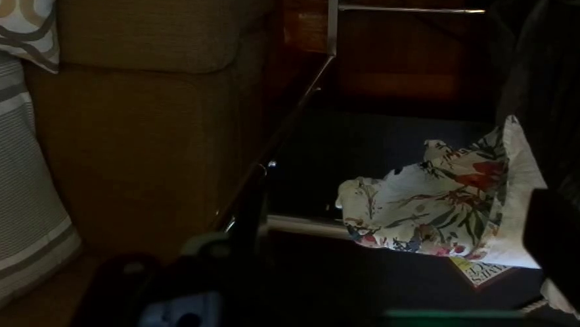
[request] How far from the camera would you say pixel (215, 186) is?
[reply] Somewhere near 110.9 centimeters.
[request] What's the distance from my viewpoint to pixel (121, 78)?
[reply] That's 103.3 centimeters.
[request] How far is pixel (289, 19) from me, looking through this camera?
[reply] Depth: 130.9 centimeters.
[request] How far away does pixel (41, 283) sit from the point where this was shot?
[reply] Around 124.7 centimeters.
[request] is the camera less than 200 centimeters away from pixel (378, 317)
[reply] Yes.
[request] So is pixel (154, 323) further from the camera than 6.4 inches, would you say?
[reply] No.
